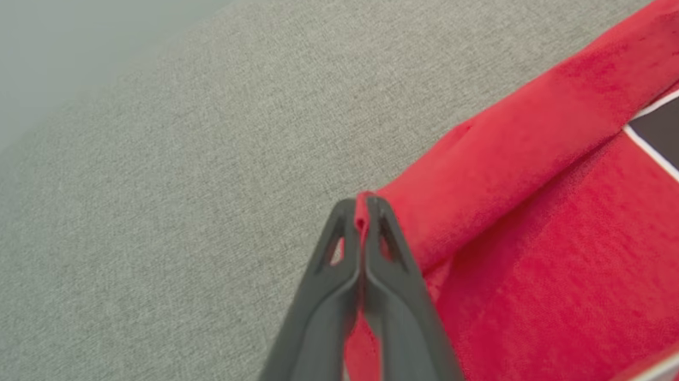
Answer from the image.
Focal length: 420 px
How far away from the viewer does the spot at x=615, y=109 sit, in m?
It's about 0.159 metres away.
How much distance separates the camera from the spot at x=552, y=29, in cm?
Depth: 19.7 centimetres.
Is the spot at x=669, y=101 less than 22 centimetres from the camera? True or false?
true
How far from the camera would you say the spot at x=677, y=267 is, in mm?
About 128 millimetres.
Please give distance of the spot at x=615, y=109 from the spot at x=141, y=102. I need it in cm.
It comes to 29.6 centimetres.
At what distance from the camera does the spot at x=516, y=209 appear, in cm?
15.6 centimetres from the camera.
